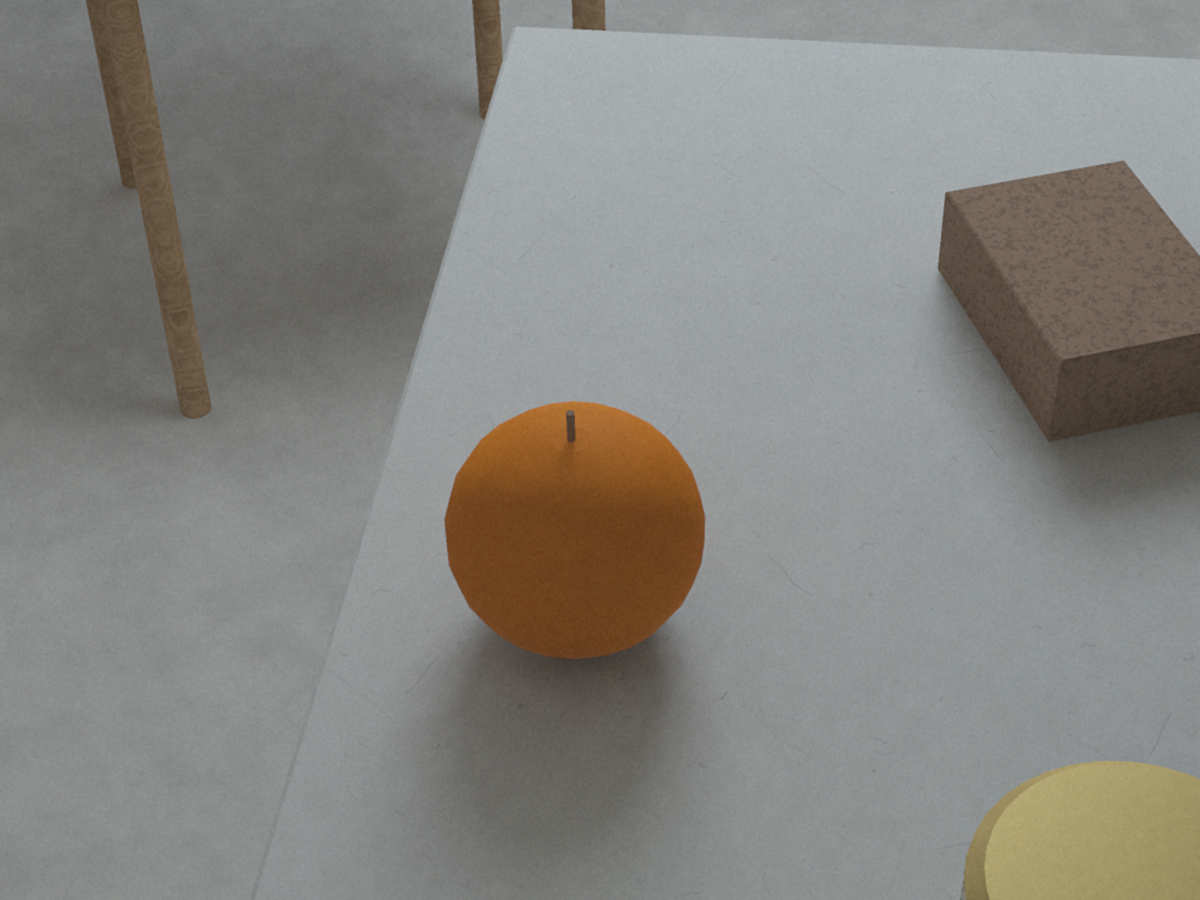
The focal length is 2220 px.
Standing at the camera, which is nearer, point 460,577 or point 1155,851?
point 1155,851

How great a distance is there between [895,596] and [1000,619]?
0.033m

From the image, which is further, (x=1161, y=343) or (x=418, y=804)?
(x=1161, y=343)

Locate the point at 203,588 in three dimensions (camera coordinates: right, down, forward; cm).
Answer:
(-32.8, 11.4, 183.1)

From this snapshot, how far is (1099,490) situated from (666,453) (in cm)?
16.3

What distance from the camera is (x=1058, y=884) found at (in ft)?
1.553

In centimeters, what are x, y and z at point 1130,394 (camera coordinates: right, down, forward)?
(17.7, -1.9, 73.9)

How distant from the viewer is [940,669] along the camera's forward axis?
66.9 centimetres

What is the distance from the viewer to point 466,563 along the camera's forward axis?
0.645m

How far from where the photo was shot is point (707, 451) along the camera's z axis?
2.445ft

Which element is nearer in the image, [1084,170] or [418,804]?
[418,804]

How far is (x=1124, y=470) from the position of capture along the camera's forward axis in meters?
0.734

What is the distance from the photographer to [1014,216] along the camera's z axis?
781 mm

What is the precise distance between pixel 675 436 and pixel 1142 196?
192 mm

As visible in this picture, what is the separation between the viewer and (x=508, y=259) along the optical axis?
0.828 meters

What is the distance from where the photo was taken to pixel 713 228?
840 millimetres

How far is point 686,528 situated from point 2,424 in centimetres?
146.1
